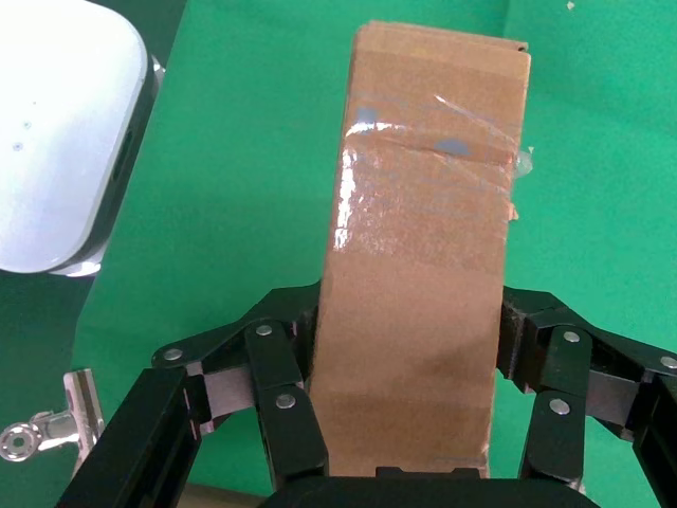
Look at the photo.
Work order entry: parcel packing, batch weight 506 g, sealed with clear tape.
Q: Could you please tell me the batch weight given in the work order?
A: 506 g
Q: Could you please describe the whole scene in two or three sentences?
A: A black two-fingered gripper is holding a brown cardboard box partly covered in clear, shiny tape. Beneath it is a green surface, with a rounded silver-white object at the upper left and a small metal clip at the lower left. A bit of brown material is also visible at the bottom edge.
Q: The spot at <216, 119> is how far from the camera?
A: 0.378m
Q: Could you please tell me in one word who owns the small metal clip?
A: Unknown
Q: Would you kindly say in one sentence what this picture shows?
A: The picture shows a black gripper grasping a taped brown cardboard box above a green surface.
